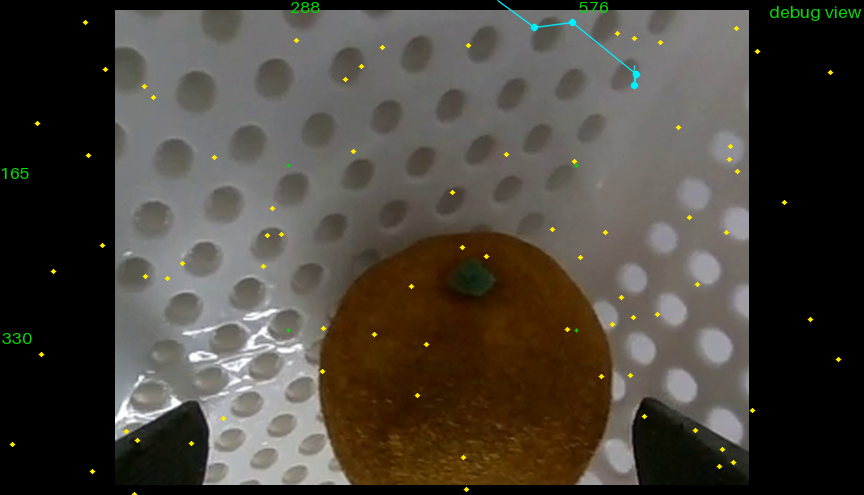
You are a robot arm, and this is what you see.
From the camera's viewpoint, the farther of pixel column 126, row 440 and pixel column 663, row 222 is pixel column 663, row 222.
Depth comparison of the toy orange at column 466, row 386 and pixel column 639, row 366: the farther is pixel column 639, row 366.
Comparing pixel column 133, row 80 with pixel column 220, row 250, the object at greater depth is pixel column 220, row 250.
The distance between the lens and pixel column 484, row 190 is 15.1cm.
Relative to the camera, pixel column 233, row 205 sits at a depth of 13.2cm.
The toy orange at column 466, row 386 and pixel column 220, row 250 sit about 5.4cm from each other.
